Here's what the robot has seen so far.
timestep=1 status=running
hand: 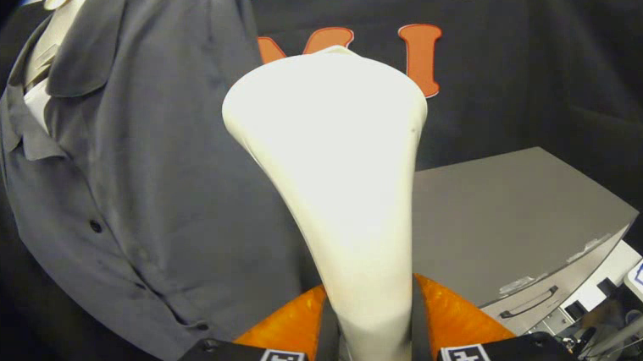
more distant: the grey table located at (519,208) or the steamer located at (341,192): the grey table
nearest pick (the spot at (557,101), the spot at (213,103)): the spot at (213,103)
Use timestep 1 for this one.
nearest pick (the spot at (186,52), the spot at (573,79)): the spot at (186,52)
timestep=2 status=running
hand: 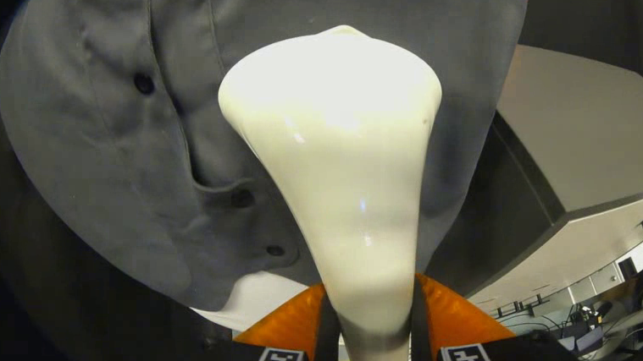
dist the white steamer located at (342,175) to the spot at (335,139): 1.5 centimetres
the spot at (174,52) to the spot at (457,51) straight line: 15.4 centimetres
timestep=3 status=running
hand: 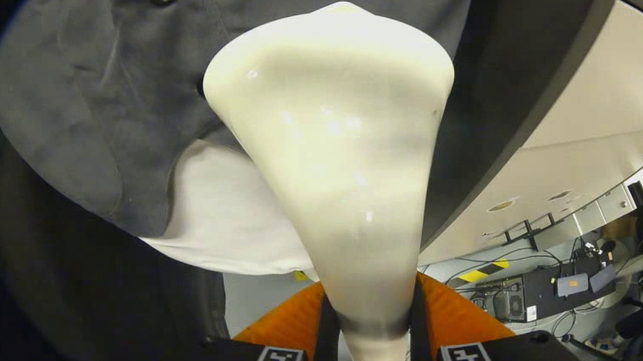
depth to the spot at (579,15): 5.9 centimetres
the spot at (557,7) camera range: 6.9 centimetres
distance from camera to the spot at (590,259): 59.7 centimetres
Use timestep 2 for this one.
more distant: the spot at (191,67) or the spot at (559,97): the spot at (559,97)
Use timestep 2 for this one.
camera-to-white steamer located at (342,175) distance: 10.3 centimetres
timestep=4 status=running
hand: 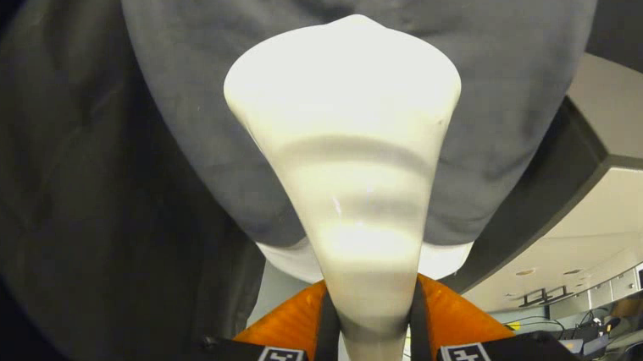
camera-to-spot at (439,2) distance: 14.8 centimetres
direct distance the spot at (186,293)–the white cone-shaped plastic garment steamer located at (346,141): 122.2 centimetres
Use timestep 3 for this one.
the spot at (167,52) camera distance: 13.3 centimetres
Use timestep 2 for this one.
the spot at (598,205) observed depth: 10.3 centimetres
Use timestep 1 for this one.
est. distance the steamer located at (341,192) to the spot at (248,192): 18.2 centimetres
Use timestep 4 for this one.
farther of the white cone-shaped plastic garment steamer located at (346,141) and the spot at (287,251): the spot at (287,251)
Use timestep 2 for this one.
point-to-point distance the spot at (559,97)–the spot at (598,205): 15.3 centimetres
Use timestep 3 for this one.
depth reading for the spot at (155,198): 22.2 centimetres
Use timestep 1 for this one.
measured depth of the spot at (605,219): 27.8 centimetres
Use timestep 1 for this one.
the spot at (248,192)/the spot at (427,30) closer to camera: the spot at (248,192)
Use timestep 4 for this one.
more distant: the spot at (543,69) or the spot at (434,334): the spot at (543,69)
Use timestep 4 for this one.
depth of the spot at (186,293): 99.7 centimetres
